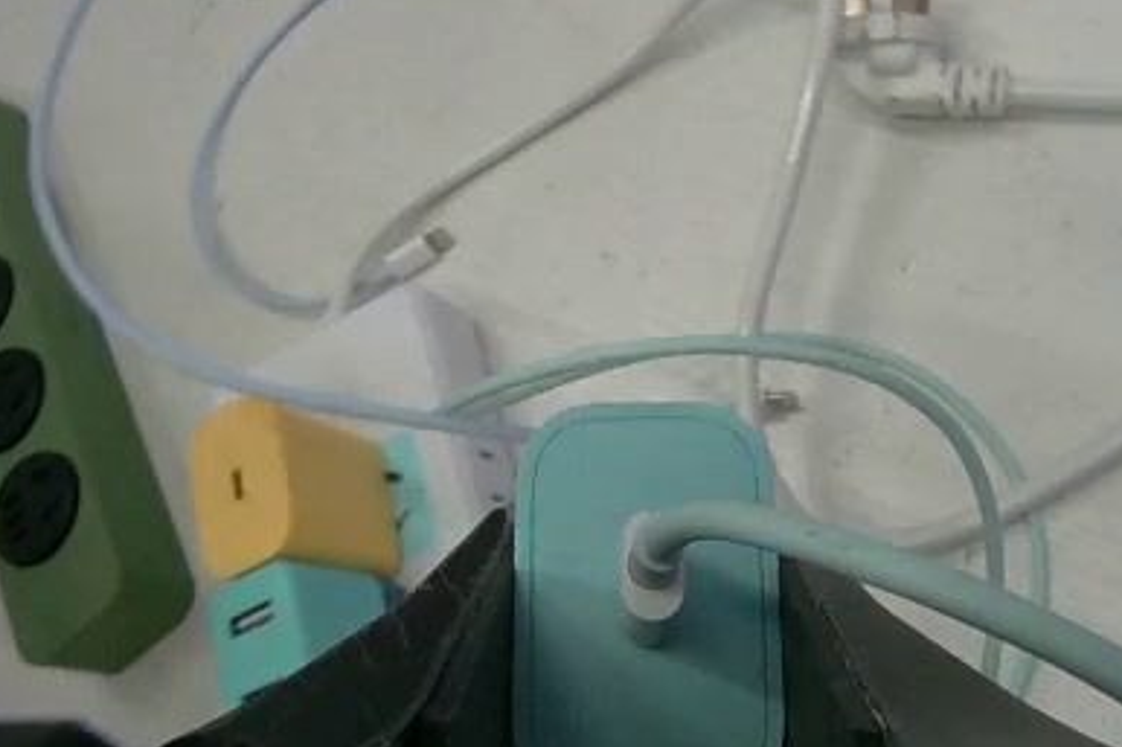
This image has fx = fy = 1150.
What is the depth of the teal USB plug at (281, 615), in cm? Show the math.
True size ≈ 3.5 cm
Opposite edges: (218, 650), (358, 573)
Size in pixels = √((358 - 218)² + (650 - 573)²) = 160 px
Distance = focal length · true size / size in pixels = 1150 · 3.5 / 160 = 25.2 cm
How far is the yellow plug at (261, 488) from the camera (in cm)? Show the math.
True size ≈ 4.7 cm
Opposite edges: (193, 488), (388, 488)
Size in pixels = 388 - 193 = 195 px
Distance = focal length · true size / size in pixels = 1150 · 4.7 / 195 = 27.7 cm
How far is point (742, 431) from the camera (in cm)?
12.7
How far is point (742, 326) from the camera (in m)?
0.300
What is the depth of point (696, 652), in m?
0.121
